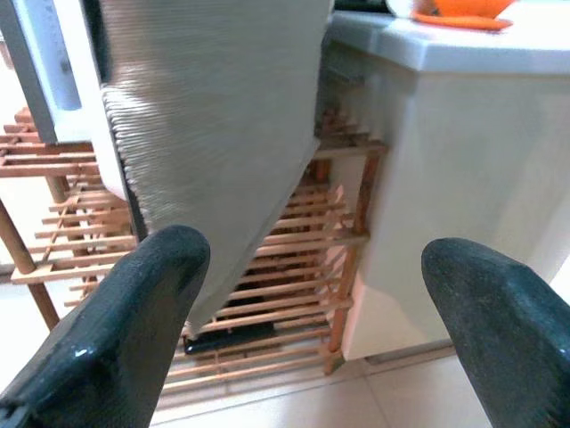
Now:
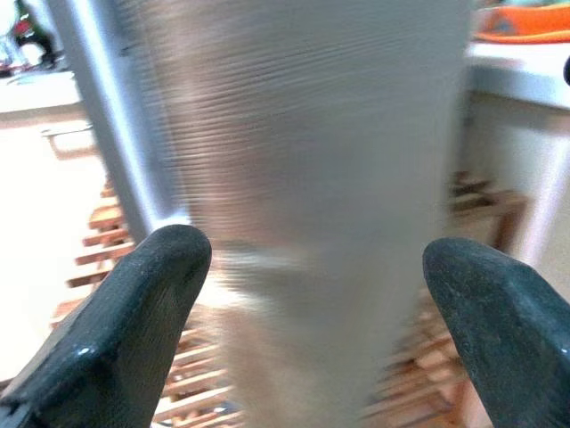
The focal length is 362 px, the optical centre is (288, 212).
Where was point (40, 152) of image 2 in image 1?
out of view
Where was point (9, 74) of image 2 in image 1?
out of view
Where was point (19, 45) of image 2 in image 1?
out of view
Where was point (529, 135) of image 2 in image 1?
[399, 91]
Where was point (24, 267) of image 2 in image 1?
out of view
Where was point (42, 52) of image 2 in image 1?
out of view
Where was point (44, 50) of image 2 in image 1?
out of view
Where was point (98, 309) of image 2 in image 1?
on the gripper
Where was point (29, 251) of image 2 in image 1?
out of view
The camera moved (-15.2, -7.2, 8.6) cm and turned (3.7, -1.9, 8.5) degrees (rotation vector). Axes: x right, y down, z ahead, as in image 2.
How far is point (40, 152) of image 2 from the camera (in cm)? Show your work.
Same point in image 1: out of view, so can't triangulate
Depth by eye ~ 76.7 cm
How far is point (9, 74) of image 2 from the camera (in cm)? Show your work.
Same point in image 1: out of view, so can't triangulate
Depth by eye ~ 97.9 cm
